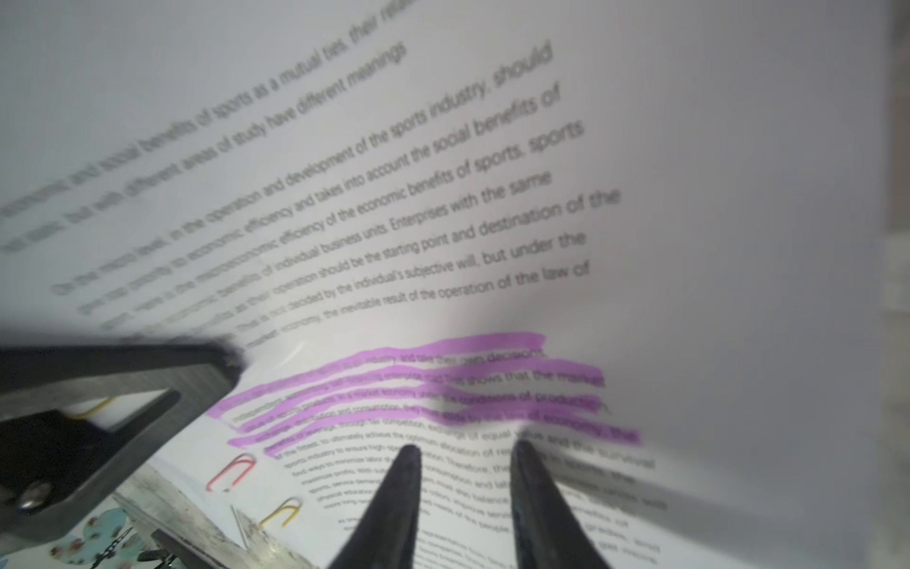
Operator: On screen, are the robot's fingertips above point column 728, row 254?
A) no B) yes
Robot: A
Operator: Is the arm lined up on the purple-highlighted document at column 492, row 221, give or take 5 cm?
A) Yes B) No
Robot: B
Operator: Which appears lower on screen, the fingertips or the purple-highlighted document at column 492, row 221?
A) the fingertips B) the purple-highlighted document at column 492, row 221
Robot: A
